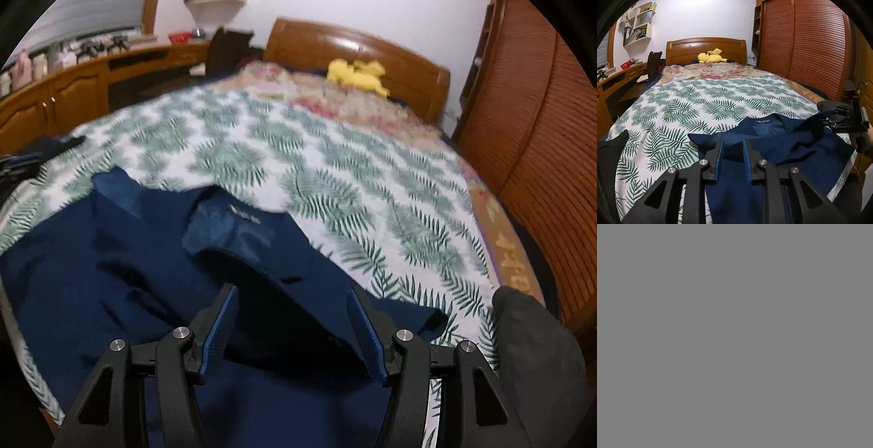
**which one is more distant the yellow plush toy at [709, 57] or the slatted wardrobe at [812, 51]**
It's the yellow plush toy.

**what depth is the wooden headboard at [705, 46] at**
148.4cm or so.

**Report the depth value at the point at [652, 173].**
That's 17.0cm.

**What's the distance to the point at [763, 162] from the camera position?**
Depth: 7.7cm.

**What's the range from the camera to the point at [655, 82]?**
I'd say 81.1cm.

